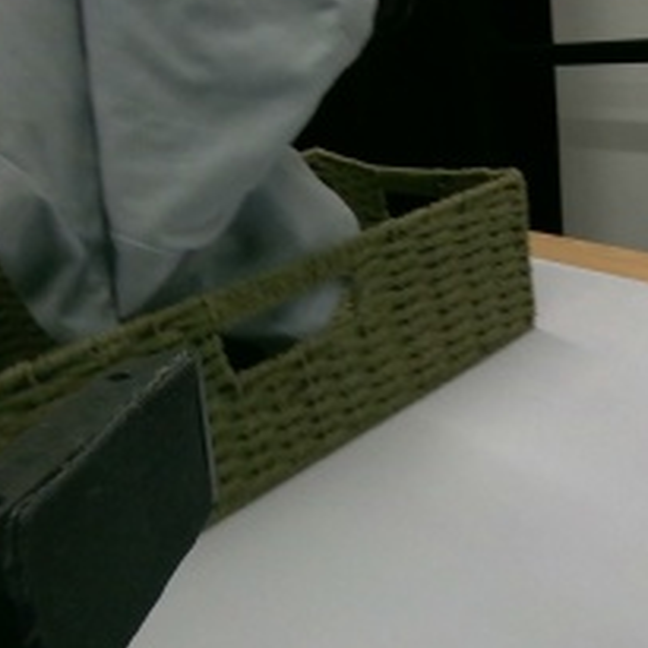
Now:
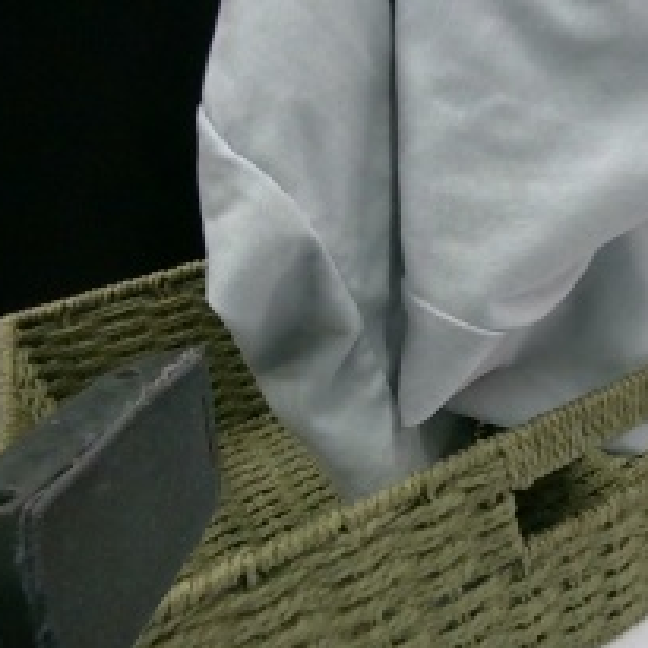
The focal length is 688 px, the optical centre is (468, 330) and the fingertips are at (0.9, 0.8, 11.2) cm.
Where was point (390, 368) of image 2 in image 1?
[110, 283]
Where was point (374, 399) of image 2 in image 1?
[102, 304]
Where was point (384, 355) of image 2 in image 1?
[106, 275]
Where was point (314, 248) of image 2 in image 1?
[45, 203]
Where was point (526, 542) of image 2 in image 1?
[236, 372]
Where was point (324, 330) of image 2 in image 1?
[60, 259]
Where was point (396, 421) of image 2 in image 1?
[118, 316]
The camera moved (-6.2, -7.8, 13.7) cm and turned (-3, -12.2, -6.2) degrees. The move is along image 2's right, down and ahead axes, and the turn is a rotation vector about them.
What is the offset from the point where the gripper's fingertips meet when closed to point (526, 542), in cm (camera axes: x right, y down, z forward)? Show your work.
Match in image 1: (236, 372)
Lens distortion: small
Without the rotation = (236, 372) rotated by (3, 12.2, 6.2) degrees = (389, 318)
Shift in y = 318 - 542 = -224 px
Pixels from centre = 318 - 330 = -12 px
Depth = (focal length * move down - pixels from centre * move ahead) / shift = (688 * (-7.8) - (-12) * 13.7) / (-224) = (-5366.4 - (-164.4)) / (-224) = -5202 / (-224) = 23.2 cm
Right of the camera = (x - centre x) * depth / focal length = (526 - 468) * 23.2 / 688 = 2.0 cm
Down from the camera = (y - centre y) * depth / focal length = (542 - 330) * 23.2 / 688 = 7.1 cm
Offset = (right, down, depth) - fingertips = (2.0, 7.1, 23.2) - (0.9, 0.8, 11.2) = (1.1, 6.3, 12.0) cm
Would closing now pinch that exact spot? no
